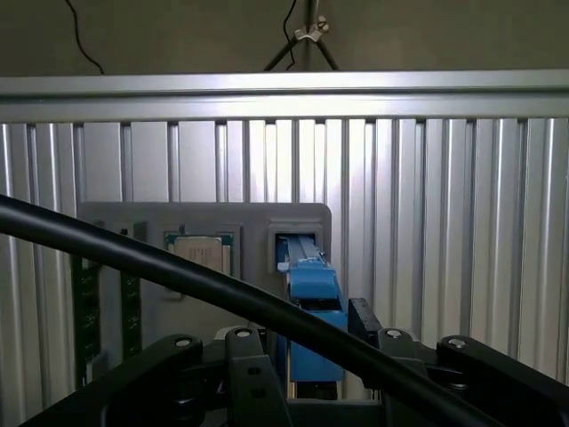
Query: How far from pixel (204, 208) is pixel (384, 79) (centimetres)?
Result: 17.7 cm
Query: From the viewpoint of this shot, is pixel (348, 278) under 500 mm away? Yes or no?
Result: yes
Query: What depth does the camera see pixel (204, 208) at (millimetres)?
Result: 281 mm
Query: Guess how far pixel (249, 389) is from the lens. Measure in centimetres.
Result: 7.7 cm
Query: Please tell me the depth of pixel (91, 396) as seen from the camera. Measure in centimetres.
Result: 7.4 cm
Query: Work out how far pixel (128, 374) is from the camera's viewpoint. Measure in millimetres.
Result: 83 mm
